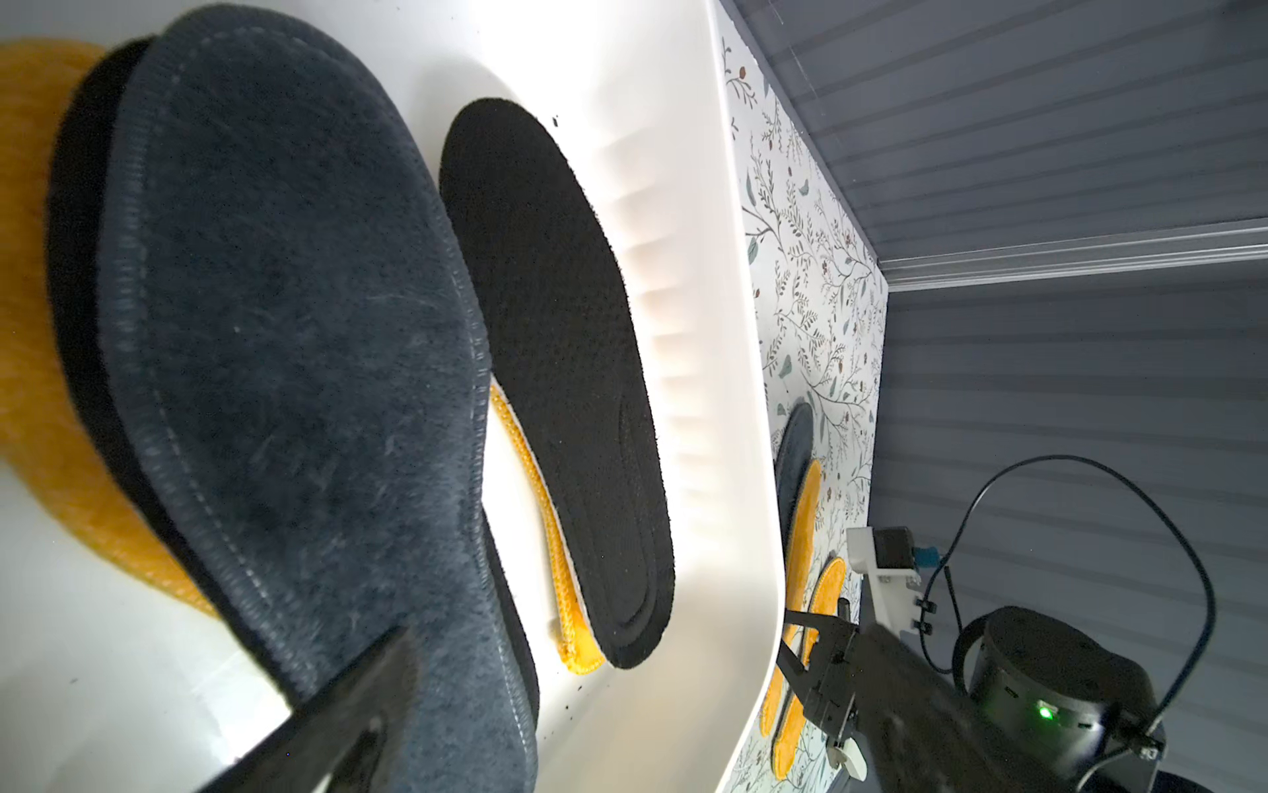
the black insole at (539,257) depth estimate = 17.3 centimetres
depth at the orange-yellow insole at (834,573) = 55.1 centimetres
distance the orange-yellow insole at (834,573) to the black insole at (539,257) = 54.0 centimetres
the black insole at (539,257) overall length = 23.4 centimetres
